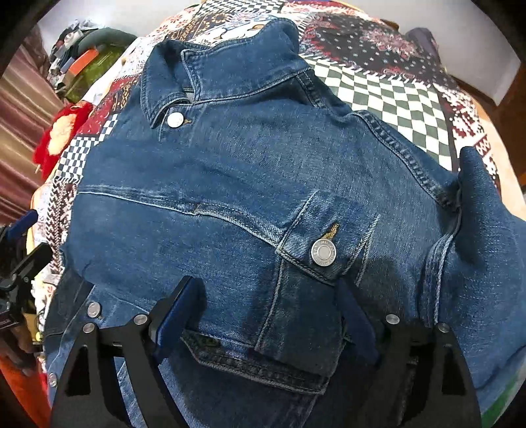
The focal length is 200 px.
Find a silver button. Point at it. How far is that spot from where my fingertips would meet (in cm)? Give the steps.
Where the fingertips would meet: pixel (267, 277), depth ≈ 12.9 cm
Silver button: pixel (323, 252), depth ≈ 10.6 cm
Ahead = object depth − fingertip depth = 10.6 − 12.9 = -2.3 cm
Right of the fingertips ≈ 3.0 cm
Down from the fingertips ≈ -2.0 cm
Straight-line distance = √(ahead² + right² + down²) = √((-2.3)² + 3.0² + (-2.0)²) = 4.3 cm
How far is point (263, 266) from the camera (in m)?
0.114
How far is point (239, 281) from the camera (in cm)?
11.5
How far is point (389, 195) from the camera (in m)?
0.119
